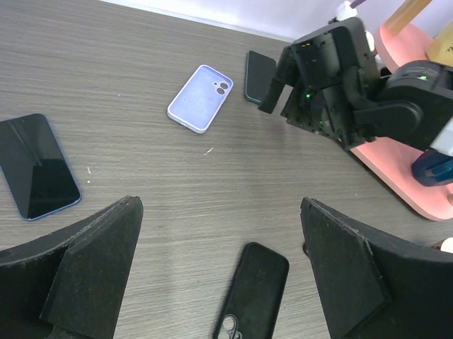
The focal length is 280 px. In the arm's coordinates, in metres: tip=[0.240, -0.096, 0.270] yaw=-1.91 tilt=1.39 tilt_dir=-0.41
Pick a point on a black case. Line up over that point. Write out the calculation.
Black case: at (253, 301)
Spot straight below the gripper: (156, 273)
Gap right in the picture ≈ 0.135 m
Gap up in the picture ≈ -0.032 m
Picture right, in the arm's axes = (cos(yaw), sin(yaw)) = (cos(-1.91), sin(-1.91)) = (-0.333, -0.943)
Picture up, in the arm's axes = (-sin(yaw), cos(yaw)) = (0.943, -0.333)
Move = gap right × picture right + gap up × picture up = 0.135 × (-0.333, -0.943) + (-0.032) × (0.943, -0.333) = (-0.075, -0.117) m
Target = tip + move = (0.240, -0.096) + (-0.075, -0.117) = (0.165, -0.213) m
Length of the move = √((-0.075)² + (-0.117)²) = 0.139 m
Lined up already (within 0.02 m)? 0.139 ≥ 0.02, so no
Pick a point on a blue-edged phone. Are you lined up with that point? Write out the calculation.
Blue-edged phone: at (39, 165)
Spot straight below the gripper: (156, 273)
Gap right in the picture ≈ -0.169 m
Gap up in the picture ≈ 0.126 m
Picture right, in the arm's axes = (cos(yaw), sin(yaw)) = (cos(-1.91), sin(-1.91)) = (-0.333, -0.943)
Picture up, in the arm's axes = (-sin(yaw), cos(yaw)) = (0.943, -0.333)
Move = gap right × picture right + gap up × picture up = -0.169 × (-0.333, -0.943) + 0.126 × (0.943, -0.333) = (0.175, 0.117) m
Target = tip + move = (0.240, -0.096) + (0.175, 0.117) = (0.415, 0.021) m
Length of the move = √(0.175² + 0.117²) = 0.211 m
Lined up (within 0.02 m)? 0.211 ≥ 0.02, so no
